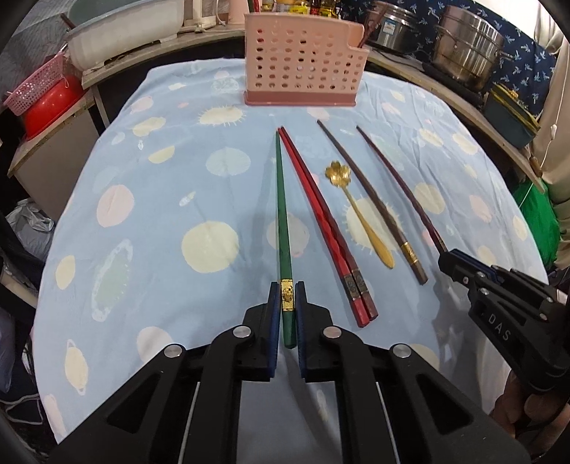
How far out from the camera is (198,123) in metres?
0.26

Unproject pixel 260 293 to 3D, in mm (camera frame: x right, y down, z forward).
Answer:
(-17, 43, 152)

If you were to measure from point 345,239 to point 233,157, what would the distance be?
0.469 ft

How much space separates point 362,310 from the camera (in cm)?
14.6

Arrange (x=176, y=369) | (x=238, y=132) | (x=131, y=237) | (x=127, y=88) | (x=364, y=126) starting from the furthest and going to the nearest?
(x=127, y=88), (x=364, y=126), (x=238, y=132), (x=131, y=237), (x=176, y=369)

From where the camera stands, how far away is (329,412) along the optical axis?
108 millimetres

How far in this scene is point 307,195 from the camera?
20.6 cm

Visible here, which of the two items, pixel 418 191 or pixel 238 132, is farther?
pixel 238 132

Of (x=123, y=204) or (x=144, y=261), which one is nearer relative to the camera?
(x=144, y=261)

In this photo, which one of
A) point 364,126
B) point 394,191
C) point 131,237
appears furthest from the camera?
point 364,126

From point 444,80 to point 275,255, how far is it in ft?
2.98

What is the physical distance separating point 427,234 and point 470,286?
8.8 centimetres

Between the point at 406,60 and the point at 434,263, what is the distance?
1.05 m

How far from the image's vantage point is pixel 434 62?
1.795ft

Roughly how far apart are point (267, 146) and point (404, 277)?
194 mm

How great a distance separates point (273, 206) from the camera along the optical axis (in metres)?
0.20

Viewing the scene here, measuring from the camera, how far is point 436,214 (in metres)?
0.21

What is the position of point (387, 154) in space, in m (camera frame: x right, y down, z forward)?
(0.132, -0.100, 0.258)

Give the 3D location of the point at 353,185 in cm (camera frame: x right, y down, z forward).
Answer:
(7.0, -4.7, 22.0)

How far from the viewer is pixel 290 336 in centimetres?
11.3

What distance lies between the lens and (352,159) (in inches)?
9.38

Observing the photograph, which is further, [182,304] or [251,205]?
[251,205]

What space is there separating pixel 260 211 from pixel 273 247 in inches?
1.43
